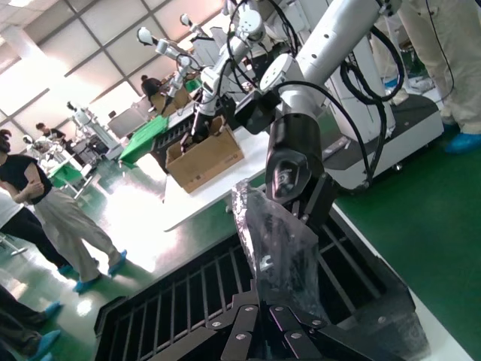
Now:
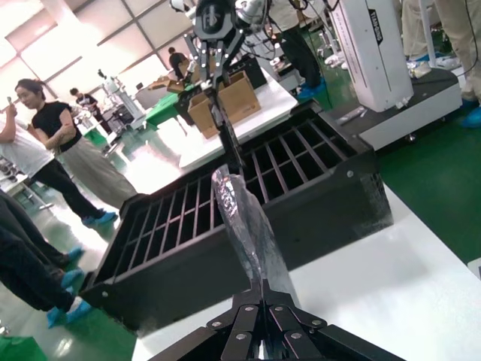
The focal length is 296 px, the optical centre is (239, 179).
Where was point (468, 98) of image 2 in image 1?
[447, 121]
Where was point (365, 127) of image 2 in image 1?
[352, 161]
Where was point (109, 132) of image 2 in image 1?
[83, 165]
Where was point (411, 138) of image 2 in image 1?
[398, 167]
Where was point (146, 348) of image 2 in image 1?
out of view
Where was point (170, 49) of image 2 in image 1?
[143, 77]
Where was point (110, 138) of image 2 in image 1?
[85, 171]
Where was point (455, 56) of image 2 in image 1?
[427, 77]
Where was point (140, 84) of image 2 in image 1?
[113, 112]
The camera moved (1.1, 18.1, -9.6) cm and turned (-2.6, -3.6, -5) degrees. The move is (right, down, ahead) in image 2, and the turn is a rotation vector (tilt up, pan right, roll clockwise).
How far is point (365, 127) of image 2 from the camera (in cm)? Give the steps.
In image 1: (352, 161)
Lens distortion: small
With the camera's turn undone = (352, 161) rotated by (2.6, 3.6, 5) degrees = (376, 158)
Shift in y = 158 - 127 = 31 px
Pixels from centre = 158 - 179 = -21 px
Depth = (focal length * move down - pixels from centre * move ahead) / shift = (296 * 18.1 - (-21) * (-9.6)) / 31 = (5357.6 - 201.6) / 31 = 5156 / 31 = 166.3 cm
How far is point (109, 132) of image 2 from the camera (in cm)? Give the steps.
In image 1: (83, 165)
Lens distortion: small
With the camera's turn undone = (83, 165) rotated by (2.6, 3.6, 5) degrees = (108, 140)
Shift in y = 140 - 132 = 8 px, too small to triangulate
Depth by eye ≈ 706.1 cm
